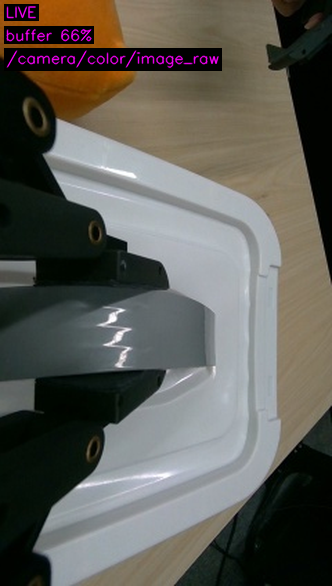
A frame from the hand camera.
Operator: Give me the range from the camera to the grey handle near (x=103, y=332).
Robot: 3 inches
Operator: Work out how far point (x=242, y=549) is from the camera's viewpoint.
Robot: 53 inches
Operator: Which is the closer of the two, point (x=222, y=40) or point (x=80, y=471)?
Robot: point (x=80, y=471)
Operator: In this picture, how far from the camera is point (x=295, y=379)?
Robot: 17 inches
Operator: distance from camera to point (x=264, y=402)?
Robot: 7 inches
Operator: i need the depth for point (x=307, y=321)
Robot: 17 inches
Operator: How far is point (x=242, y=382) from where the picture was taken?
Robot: 7 inches
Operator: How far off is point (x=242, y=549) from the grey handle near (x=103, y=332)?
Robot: 69 inches
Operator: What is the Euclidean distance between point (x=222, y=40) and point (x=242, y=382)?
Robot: 15 inches
